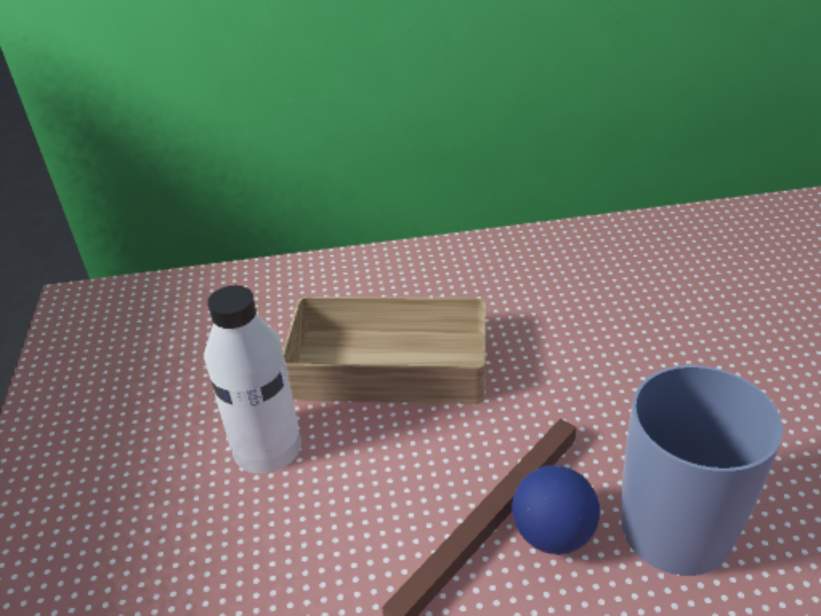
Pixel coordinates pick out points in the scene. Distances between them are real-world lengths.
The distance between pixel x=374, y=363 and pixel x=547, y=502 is 22.7 cm.
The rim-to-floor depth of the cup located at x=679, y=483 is 10.8 cm.
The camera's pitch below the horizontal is 39°.
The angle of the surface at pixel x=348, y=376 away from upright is 0°.
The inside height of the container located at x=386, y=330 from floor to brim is 3.8 cm.
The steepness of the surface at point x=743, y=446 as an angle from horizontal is 88°.
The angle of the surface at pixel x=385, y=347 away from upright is 90°.
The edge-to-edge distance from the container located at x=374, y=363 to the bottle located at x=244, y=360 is 2.4 cm.
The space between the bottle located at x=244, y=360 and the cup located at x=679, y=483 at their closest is 23.5 cm.
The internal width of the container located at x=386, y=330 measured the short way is 8.2 cm.
